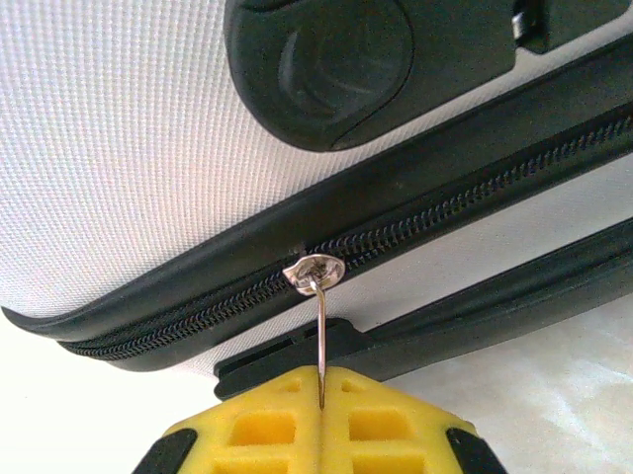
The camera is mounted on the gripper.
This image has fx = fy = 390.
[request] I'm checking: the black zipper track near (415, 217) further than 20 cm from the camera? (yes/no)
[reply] No
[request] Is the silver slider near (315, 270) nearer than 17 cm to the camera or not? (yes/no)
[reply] Yes
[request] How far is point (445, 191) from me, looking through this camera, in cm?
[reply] 8.8 cm
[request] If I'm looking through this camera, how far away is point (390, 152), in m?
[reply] 0.079 m
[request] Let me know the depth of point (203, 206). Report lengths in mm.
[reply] 81 mm
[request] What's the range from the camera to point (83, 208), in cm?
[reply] 7.6 cm
